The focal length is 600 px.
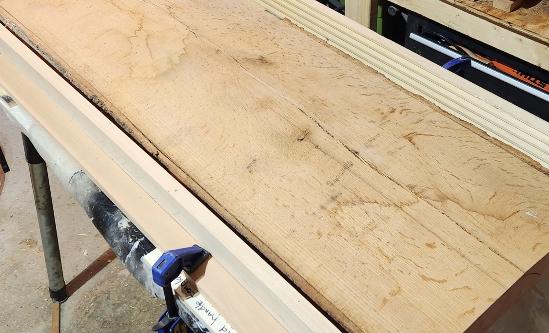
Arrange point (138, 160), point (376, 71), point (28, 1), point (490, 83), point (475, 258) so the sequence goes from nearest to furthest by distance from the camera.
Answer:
point (475, 258)
point (138, 160)
point (376, 71)
point (28, 1)
point (490, 83)

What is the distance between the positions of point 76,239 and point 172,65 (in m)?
1.57

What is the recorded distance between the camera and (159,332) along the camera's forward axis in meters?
1.12

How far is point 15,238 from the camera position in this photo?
271 cm

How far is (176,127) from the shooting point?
47.4 inches

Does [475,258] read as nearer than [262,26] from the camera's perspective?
Yes

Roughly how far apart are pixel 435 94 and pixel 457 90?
5 centimetres

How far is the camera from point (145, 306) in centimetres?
241

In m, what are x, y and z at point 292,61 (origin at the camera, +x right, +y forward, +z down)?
(0.04, 1.36, -0.24)

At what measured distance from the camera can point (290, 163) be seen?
1.12 meters

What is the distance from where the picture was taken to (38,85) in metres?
1.43

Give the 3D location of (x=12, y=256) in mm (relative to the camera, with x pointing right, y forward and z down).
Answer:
(-1100, 2635, 376)

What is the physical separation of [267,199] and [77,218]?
1.94m

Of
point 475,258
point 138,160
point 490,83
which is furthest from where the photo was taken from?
point 490,83

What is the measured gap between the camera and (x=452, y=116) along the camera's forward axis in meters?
1.21

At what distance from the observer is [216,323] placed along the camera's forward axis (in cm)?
102

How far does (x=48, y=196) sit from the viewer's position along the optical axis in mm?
1973

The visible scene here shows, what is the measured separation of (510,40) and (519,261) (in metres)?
1.00

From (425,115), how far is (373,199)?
27cm

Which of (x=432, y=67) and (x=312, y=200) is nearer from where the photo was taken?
(x=312, y=200)

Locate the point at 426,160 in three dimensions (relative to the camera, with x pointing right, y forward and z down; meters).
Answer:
(0.28, 1.10, -0.01)

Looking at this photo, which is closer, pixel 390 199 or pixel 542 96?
pixel 390 199

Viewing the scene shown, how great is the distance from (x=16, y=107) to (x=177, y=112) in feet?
1.43
